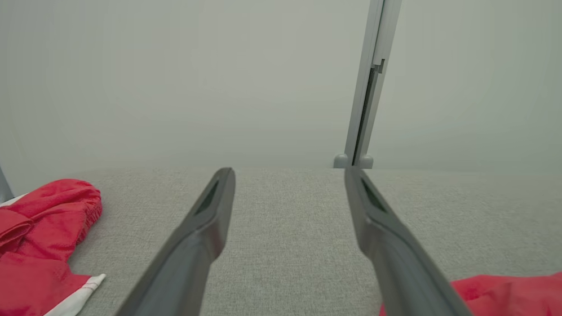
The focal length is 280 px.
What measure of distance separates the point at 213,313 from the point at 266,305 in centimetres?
4.2

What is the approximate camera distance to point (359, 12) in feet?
2.017

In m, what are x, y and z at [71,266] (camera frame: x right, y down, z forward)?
(-0.190, 0.098, 0.254)

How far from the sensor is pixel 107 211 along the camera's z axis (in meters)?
0.325

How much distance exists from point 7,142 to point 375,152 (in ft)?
3.238

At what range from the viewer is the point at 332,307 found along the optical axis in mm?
219

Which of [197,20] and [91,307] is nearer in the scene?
[91,307]

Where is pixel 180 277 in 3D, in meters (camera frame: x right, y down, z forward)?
(-0.023, 0.028, 0.065)

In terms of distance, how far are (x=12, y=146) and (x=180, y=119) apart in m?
0.455

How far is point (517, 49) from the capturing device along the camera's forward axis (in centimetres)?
64.8

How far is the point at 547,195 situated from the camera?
397 mm

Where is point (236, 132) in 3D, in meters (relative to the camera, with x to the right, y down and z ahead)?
(-0.116, -0.068, 0.736)

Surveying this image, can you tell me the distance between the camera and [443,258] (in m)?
0.264

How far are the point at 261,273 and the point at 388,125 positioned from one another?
2.011ft

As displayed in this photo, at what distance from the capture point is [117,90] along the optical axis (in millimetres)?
677

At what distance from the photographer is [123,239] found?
11.14 inches

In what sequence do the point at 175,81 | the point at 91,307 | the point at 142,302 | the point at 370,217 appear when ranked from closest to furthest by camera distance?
the point at 142,302 < the point at 370,217 < the point at 91,307 < the point at 175,81

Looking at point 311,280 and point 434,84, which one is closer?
point 311,280

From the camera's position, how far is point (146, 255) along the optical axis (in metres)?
0.264

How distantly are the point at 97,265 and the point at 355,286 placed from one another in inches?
9.13

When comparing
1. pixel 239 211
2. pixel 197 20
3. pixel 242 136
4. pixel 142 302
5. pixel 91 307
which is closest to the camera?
pixel 142 302

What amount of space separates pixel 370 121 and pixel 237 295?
617 mm

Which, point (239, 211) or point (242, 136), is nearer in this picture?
point (239, 211)
